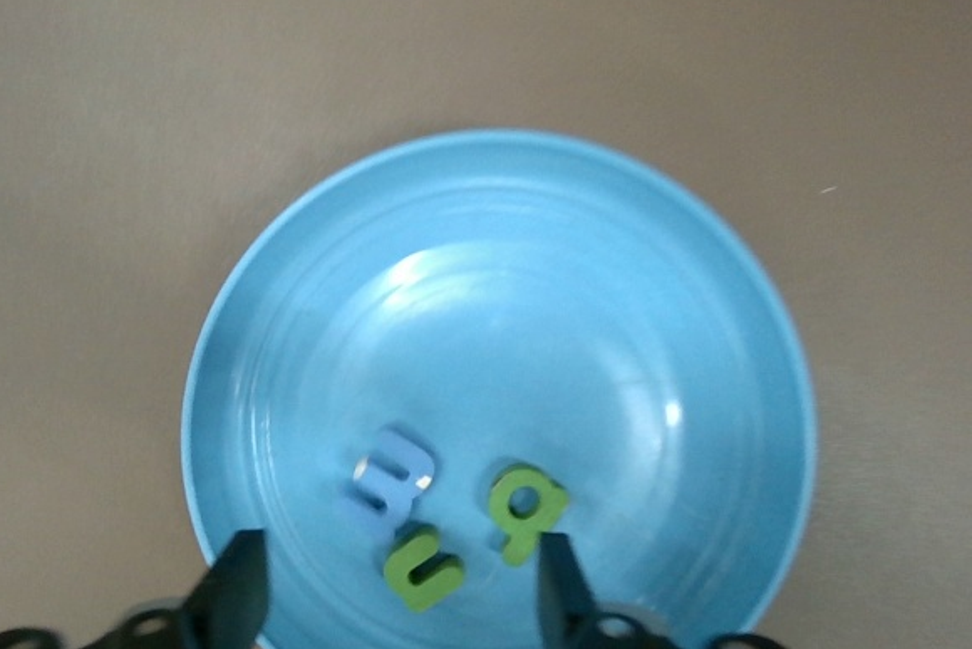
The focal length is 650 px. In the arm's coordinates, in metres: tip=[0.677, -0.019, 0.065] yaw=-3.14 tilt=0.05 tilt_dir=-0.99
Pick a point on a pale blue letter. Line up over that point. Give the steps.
Pale blue letter: at (394, 473)
Where the gripper would land: (415, 509)
Offset right in the picture: about -0.007 m
Offset up in the picture: about 0.012 m
Picture right, in the arm's axes = (cos(yaw), sin(yaw)) = (cos(-3.14), sin(-3.14)) = (-1.000, -0.002)
Picture up, in the arm's axes = (-sin(yaw), cos(yaw)) = (0.002, -1.000)
Move = offset right * picture right + offset up * picture up = -0.007 * (-1.000, -0.002) + 0.012 * (0.002, -1.000) = (0.007, -0.012) m
Goal = tip + move = (0.677, -0.019) + (0.007, -0.012) = (0.684, -0.031) m
Distance to move = sqrt(0.007^2 + (-0.012)^2) = 0.014 m
Lined up before moving (within 0.02 m)? 0.014 < 0.02, so yes
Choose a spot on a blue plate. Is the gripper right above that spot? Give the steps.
Blue plate: at (570, 314)
Where the gripper would land: (415, 509)
Offset right in the picture: about 0.054 m
Offset up in the picture: about 0.066 m
Picture right, in the arm's axes = (cos(yaw), sin(yaw)) = (cos(-3.14), sin(-3.14)) = (-1.000, -0.002)
Picture up, in the arm's axes = (-sin(yaw), cos(yaw)) = (0.002, -1.000)
Move = offset right * picture right + offset up * picture up = 0.054 * (-1.000, -0.002) + 0.066 * (0.002, -1.000) = (-0.054, -0.066) m
Goal = tip + move = (0.677, -0.019) + (-0.054, -0.066) = (0.623, -0.085) m
Distance to move = sqrt((-0.054)^2 + (-0.066)^2) = 0.085 m
Lined up (within 0.02 m)? 0.085 >= 0.02, so no
